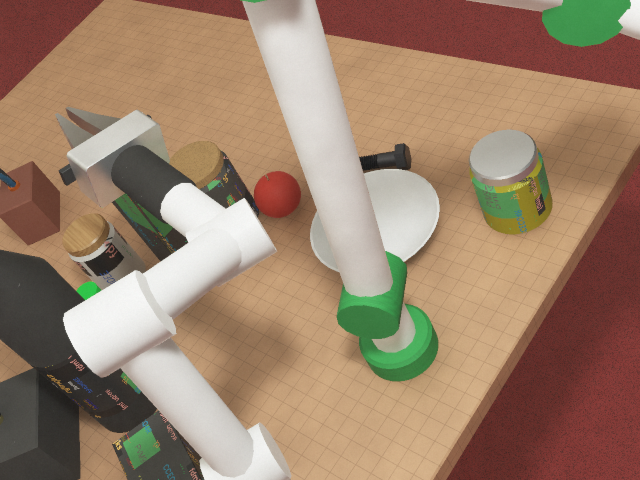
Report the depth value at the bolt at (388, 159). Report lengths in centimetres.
108.1 cm.
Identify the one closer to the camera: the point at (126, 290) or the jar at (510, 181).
The point at (126, 290).
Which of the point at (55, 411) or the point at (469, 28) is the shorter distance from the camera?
The point at (55, 411).
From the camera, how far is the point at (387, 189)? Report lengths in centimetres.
106.2 cm.
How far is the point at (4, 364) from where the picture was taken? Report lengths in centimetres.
113.4 cm.
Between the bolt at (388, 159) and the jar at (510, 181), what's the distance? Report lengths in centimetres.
22.4 cm.
